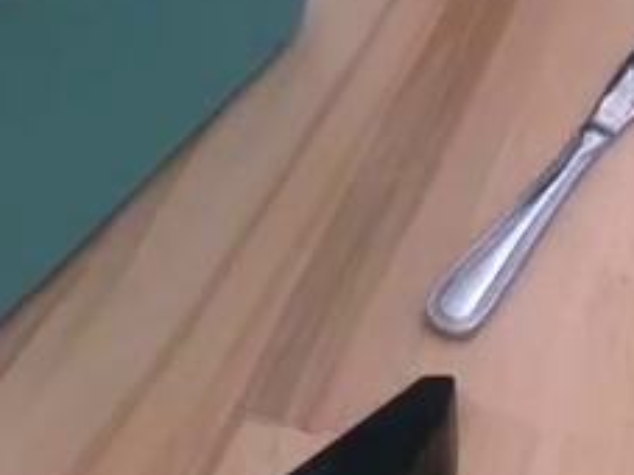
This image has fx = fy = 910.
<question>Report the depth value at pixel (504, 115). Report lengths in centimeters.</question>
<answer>approximately 34.7 cm</answer>
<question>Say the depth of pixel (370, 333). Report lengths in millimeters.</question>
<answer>approximately 291 mm</answer>
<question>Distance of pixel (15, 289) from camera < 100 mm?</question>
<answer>no</answer>
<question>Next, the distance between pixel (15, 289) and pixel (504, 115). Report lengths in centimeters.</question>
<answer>approximately 18.0 cm</answer>
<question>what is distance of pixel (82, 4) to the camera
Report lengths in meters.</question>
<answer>approximately 0.243 m</answer>
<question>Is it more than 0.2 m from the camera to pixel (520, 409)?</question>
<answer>yes</answer>
